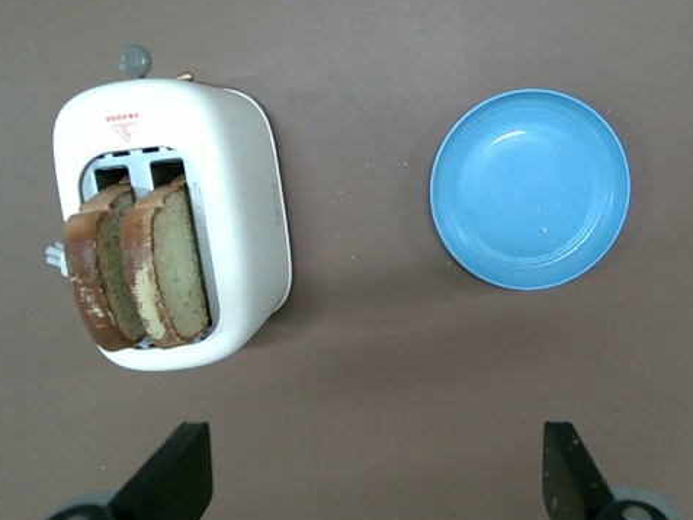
**Question:** What's the vertical misalignment between the gripper heading and the blue plate @ (x=531, y=172), seen in the wrist cam (centimetres)? Roughly is fine.
**Answer:** You need 8 centimetres up.

**Question:** How far do I shift left or right to line up with the blue plate @ (x=531, y=172) (centimetres)? Roughly is fine.
**Answer:** 13 centimetres right, roughly.

**Question:** What side-to-side motion aligns the claw with the toaster @ (x=150, y=131) (centimetres)? Roughly is fine.
**Answer:** Best guess: 18 centimetres left.

**Question:** How much more forward travel do the fingers need to be level with the blue plate @ (x=531, y=172) (centimetres)? Roughly is fine.
**Answer:** It's 41 centimetres.

**Question:** Looking at this photo, what's the depth of the toaster @ (x=150, y=131) (centimetres)? Roughly is fine.
**Answer:** The camera is 40 centimetres from the toaster @ (x=150, y=131).

